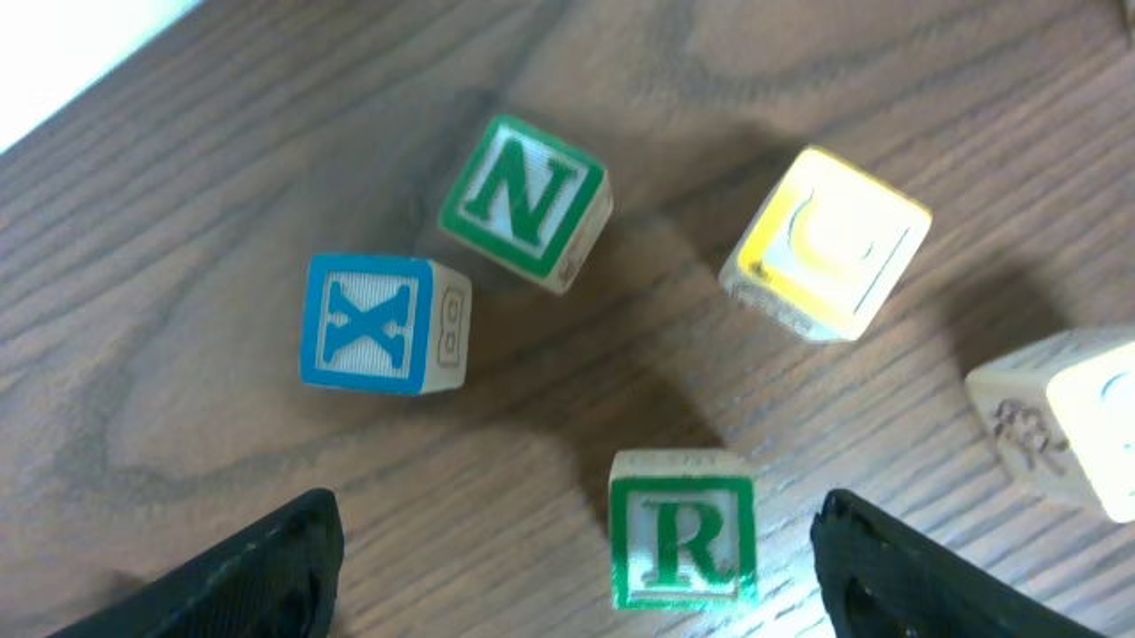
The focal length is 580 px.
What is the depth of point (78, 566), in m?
0.17
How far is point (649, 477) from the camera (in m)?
0.12
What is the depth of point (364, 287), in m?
0.13
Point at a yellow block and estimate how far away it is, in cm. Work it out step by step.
Pixel: (829, 243)
Edge pixels: (759, 209), (891, 289)
Apparent size = √((891 − 759)² + (289 − 209)²) = 154 px
Actual size ≈ 3.1 cm
Distance from the camera = focal length × actual size / apparent size = 580 × 3.1 / 154 = 11.7 cm
